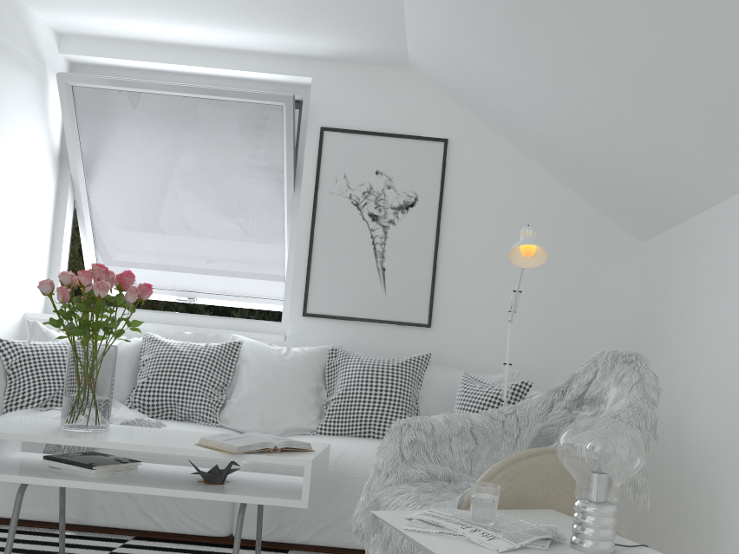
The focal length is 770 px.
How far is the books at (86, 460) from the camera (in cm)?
273.3
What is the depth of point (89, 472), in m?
2.717
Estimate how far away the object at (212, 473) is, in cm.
272.1
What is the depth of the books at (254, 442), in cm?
268.3
